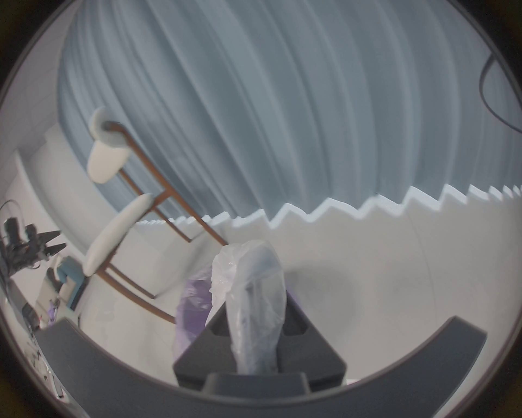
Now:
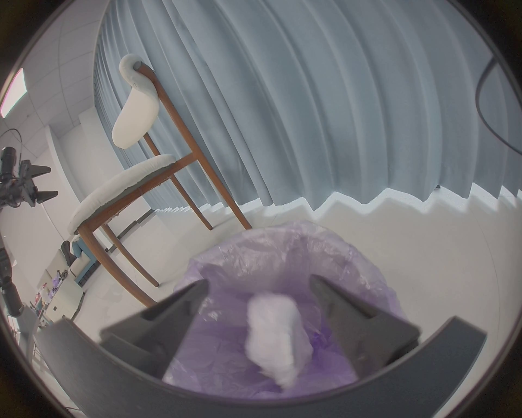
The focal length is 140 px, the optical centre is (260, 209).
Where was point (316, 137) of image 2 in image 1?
[265, 164]
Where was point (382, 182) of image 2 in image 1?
[323, 195]
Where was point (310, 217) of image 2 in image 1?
[268, 226]
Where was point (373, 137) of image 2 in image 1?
[310, 164]
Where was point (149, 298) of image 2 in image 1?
[156, 309]
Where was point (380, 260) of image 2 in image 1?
[316, 260]
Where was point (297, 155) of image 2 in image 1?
[250, 184]
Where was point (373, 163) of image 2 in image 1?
[311, 183]
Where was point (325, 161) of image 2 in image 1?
[275, 181]
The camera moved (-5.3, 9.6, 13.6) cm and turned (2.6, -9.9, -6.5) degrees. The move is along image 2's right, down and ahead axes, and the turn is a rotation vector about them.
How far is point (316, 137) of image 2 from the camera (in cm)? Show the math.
Same point in image 1: (265, 164)
Lens distortion: too large to triangulate
Depth by eye ≈ 43.2 cm
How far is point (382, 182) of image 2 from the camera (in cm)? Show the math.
Same point in image 1: (323, 195)
Lens distortion: too large to triangulate
Depth by eye ≈ 40.4 cm
